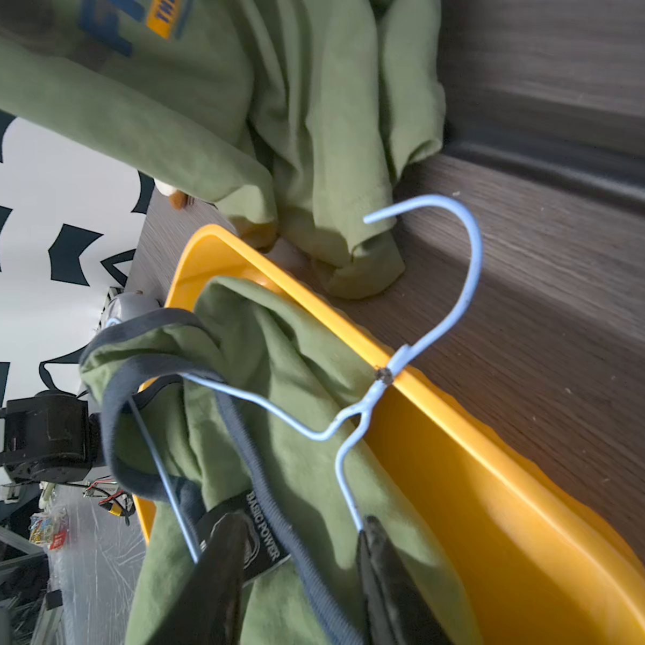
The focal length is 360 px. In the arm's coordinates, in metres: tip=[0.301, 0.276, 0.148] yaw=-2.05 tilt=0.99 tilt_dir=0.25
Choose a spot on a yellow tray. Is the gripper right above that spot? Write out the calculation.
Yellow tray: pixel (557, 583)
Spot straight below the gripper: (494, 473)
Offset right in the picture ~ 0.024 m
Offset up in the picture ~ -0.038 m
Picture right, in the arm's axes = (cos(yaw), sin(yaw)) = (cos(-2.05), sin(-2.05)) = (-0.461, -0.887)
Picture up, in the arm's axes = (-sin(yaw), cos(yaw)) = (0.887, -0.461)
Move = offset right * picture right + offset up * picture up = 0.024 * (-0.461, -0.887) + (-0.038) * (0.887, -0.461) = (-0.045, -0.004) m
Goal = tip + move = (0.301, 0.276) + (-0.045, -0.004) = (0.256, 0.272) m
Length of the move = sqrt((-0.045)**2 + (-0.004)**2) = 0.045 m
Lined up (within 0.02 m)? 0.045 >= 0.02, so no
